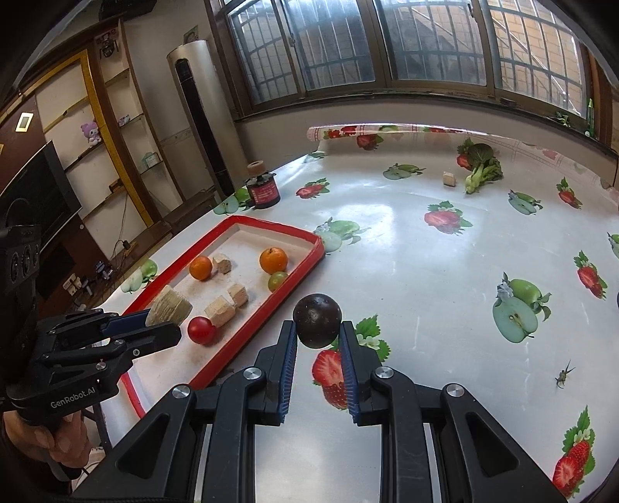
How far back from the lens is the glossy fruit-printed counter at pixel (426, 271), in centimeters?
about 25.2 cm
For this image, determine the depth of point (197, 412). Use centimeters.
about 6.2 cm
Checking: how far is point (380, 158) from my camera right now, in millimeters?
about 525 mm
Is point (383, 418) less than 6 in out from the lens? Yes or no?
yes
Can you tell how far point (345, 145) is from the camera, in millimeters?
about 584 mm
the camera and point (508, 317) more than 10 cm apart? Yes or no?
yes
